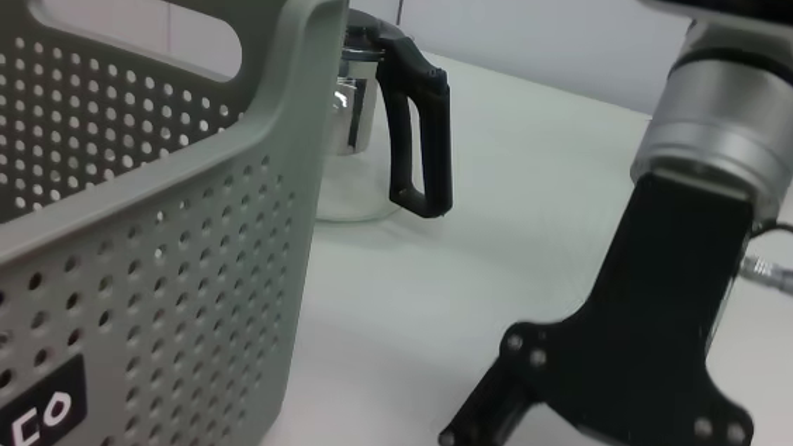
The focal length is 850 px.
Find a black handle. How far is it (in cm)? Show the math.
Location: (408, 78)
Opposite edges: (408, 38), (427, 218)
Size in pixels = √((427 − 408)² + (218 − 38)²) = 181 px
Real size ≈ 10.9 cm
Depth = focal length × real size / size in pixels = 850 × 10.9 / 181 = 51.2 cm
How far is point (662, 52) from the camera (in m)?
0.863
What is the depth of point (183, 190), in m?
0.233
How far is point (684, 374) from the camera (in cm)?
26.7
